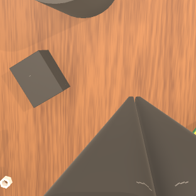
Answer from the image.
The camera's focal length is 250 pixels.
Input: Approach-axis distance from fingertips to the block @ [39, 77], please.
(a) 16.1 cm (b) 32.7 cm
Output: a
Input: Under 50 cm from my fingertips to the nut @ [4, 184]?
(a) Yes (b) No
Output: a
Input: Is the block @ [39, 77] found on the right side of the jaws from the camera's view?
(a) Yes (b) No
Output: b
